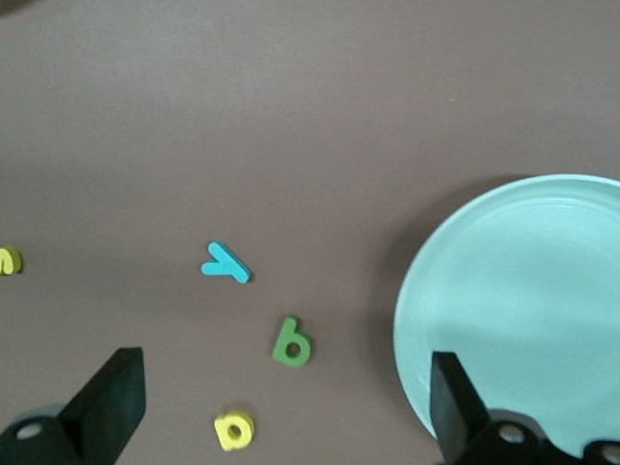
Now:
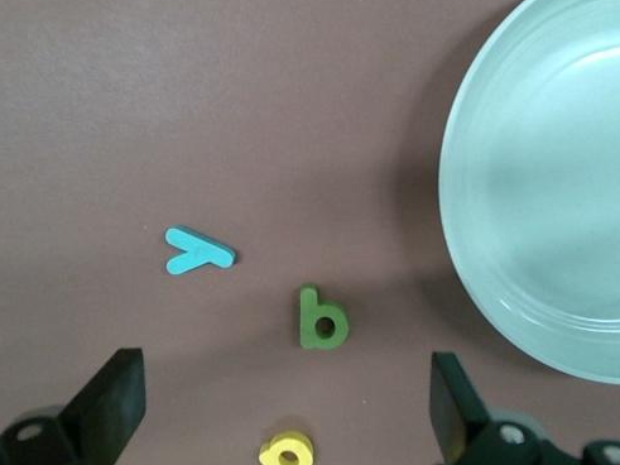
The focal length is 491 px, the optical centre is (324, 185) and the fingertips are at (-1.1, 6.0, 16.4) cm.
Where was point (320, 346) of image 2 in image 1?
[285, 361]
